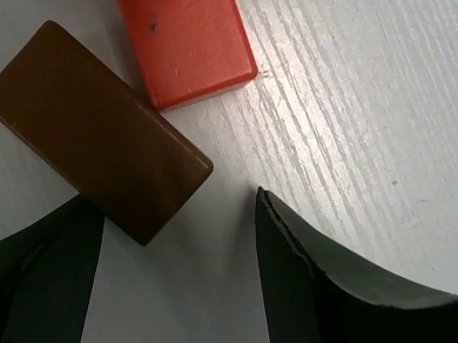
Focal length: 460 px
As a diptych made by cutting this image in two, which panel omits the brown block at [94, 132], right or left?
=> right
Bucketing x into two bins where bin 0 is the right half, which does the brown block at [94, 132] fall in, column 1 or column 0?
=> column 1
